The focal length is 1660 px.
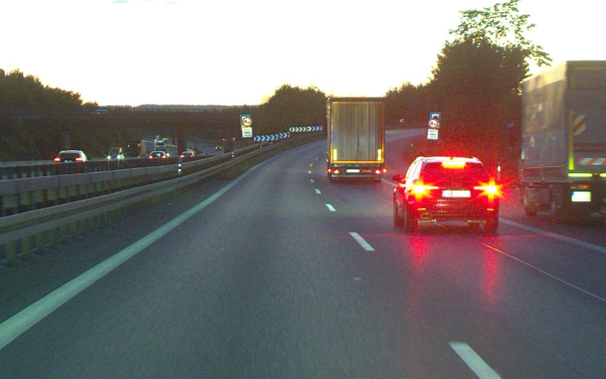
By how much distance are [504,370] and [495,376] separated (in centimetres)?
37

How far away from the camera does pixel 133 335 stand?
533 inches

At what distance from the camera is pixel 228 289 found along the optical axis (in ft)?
59.1

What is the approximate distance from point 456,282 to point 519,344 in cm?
615

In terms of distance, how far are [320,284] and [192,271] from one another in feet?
7.26

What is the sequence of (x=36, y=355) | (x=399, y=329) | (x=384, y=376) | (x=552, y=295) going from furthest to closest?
(x=552, y=295) → (x=399, y=329) → (x=36, y=355) → (x=384, y=376)

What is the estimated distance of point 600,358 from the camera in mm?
12418

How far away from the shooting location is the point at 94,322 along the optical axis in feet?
47.9

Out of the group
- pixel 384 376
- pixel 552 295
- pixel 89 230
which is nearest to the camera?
pixel 384 376

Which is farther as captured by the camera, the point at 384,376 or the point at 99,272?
the point at 99,272

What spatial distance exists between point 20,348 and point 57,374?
4.95 feet

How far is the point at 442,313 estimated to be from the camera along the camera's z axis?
1570cm

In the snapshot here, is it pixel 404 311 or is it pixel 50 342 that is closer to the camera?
pixel 50 342

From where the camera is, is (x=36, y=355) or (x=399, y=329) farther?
(x=399, y=329)

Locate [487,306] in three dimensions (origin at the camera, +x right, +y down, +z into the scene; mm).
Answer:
(1817, 1145, 16362)

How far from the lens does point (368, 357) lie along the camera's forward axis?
40.6ft

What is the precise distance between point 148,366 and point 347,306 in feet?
15.6

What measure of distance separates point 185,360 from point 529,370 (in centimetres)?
248

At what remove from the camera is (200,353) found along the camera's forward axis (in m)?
12.7

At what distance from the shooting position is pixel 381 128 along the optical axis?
249 feet

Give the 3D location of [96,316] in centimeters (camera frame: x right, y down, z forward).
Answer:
(-189, 115, 1513)

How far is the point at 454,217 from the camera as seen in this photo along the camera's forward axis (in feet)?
99.0

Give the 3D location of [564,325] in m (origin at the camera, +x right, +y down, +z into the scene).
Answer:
(2.31, 1.20, 14.70)
